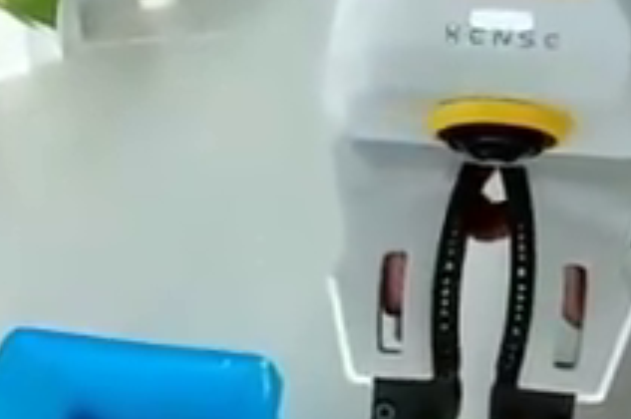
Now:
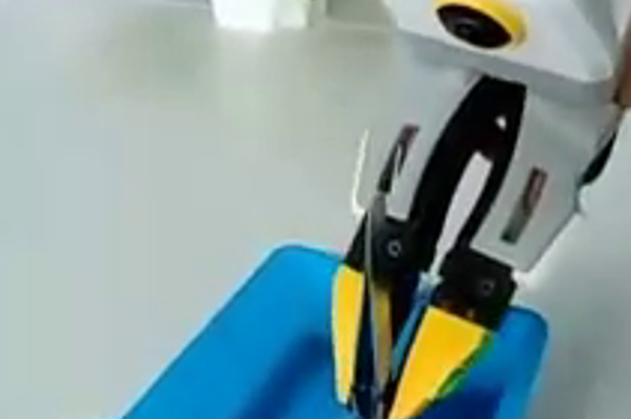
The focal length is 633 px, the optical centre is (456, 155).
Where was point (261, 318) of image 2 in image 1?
[16, 416]
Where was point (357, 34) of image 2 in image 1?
[118, 50]
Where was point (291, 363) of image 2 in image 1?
out of view
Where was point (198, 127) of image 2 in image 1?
out of view
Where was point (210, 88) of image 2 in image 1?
out of view
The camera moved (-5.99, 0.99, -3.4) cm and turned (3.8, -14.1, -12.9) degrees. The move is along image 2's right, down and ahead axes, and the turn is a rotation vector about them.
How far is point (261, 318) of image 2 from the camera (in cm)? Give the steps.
Match in image 1: (16, 416)
Lens distortion: too large to triangulate
Estimated depth ≈ 25.5 cm
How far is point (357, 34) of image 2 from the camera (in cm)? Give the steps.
Match in image 1: (118, 50)
Lens distortion: too large to triangulate
Estimated depth ≈ 66.0 cm
